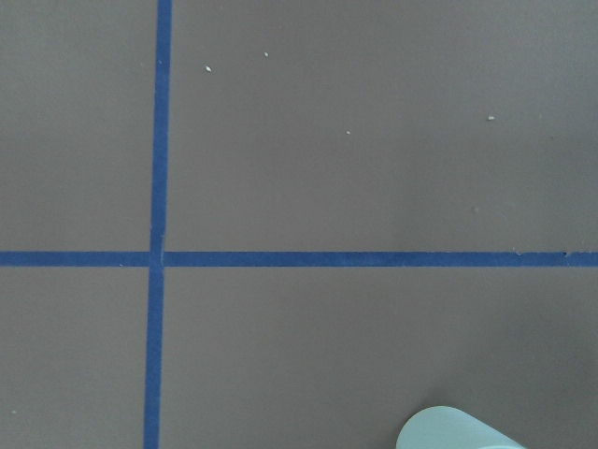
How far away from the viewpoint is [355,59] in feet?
0.94

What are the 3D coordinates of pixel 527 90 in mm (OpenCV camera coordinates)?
(150, -90, 285)

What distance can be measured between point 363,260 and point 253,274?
0.07 metres

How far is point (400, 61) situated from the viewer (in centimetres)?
28.5

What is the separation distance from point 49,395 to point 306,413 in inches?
6.40

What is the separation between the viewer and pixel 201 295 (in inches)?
10.89

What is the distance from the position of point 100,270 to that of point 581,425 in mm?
322

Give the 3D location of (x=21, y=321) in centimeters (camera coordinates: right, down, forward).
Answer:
(-17.6, 6.0, 27.5)

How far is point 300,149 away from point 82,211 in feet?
0.48

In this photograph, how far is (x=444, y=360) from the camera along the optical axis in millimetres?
276

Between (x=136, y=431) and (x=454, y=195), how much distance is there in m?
0.25

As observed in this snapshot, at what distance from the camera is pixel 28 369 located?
0.27m

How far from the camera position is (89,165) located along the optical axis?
0.918ft

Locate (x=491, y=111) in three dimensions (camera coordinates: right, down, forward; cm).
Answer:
(12.6, -7.5, 28.4)

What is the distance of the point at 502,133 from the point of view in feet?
0.93

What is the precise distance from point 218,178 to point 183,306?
8.5cm

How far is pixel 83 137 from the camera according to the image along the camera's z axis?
11.05 inches

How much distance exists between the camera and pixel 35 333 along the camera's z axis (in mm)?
274
